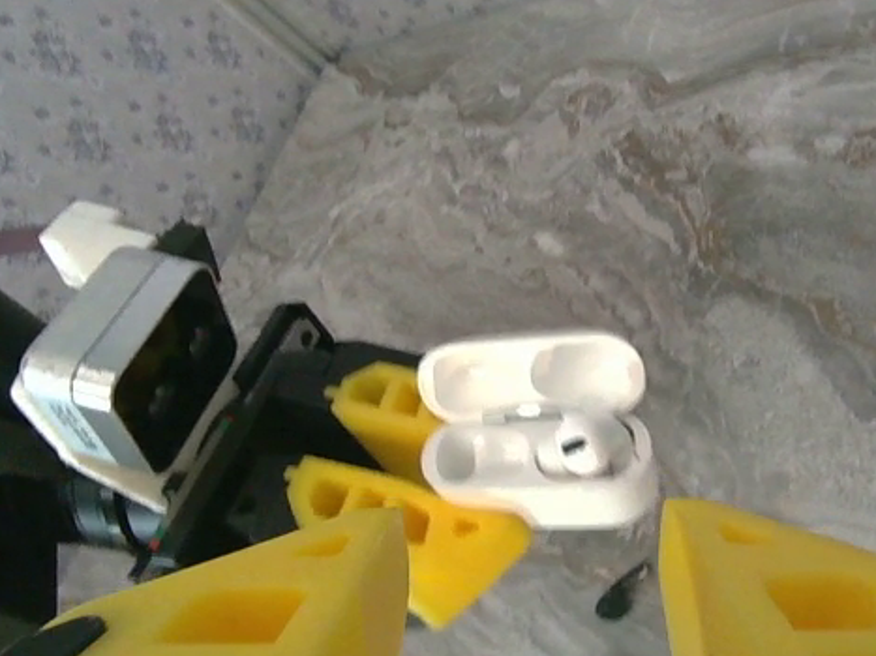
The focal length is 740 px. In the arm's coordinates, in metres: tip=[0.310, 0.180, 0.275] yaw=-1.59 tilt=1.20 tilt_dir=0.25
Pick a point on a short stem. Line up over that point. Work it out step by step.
Short stem: pixel (621, 587)
Where the gripper would land: below the picture
Offset right in the picture ≈ -0.121 m
Offset up in the picture ≈ 0.066 m
Picture right, in the arm's axes = (cos(yaw), sin(yaw)) = (cos(-1.59), sin(-1.59)) = (-0.019, -1.000)
Picture up, in the arm's axes = (-sin(yaw), cos(yaw)) = (1.000, -0.019)
Move = offset right × picture right + offset up × picture up = -0.121 × (-0.019, -1.000) + 0.066 × (1.000, -0.019) = (0.068, 0.120) m
New position = tip + move = (0.310, 0.180) + (0.068, 0.120) = (0.378, 0.300) m
Length of the move = √(0.068² + 0.120²) = 0.138 m
Lined up before moving (within 0.02 m)? 0.138 ≥ 0.02, so no
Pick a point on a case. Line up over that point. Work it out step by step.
Case: pixel (543, 467)
Where the gripper would land: below the picture
Offset right in the picture ≈ -0.042 m
Offset up in the picture ≈ 0.042 m
Picture right, in the arm's axes = (cos(yaw), sin(yaw)) = (cos(-1.59), sin(-1.59)) = (-0.019, -1.000)
Picture up, in the arm's axes = (-sin(yaw), cos(yaw)) = (1.000, -0.019)
Move = offset right × picture right + offset up × picture up = -0.042 × (-0.019, -1.000) + 0.042 × (1.000, -0.019) = (0.043, 0.041) m
New position = tip + move = (0.310, 0.180) + (0.043, 0.041) = (0.353, 0.221) m
Length of the move = √(0.043² + 0.041²) = 0.059 m
Lined up before moving (within 0.02 m)? 0.059 ≥ 0.02, so no
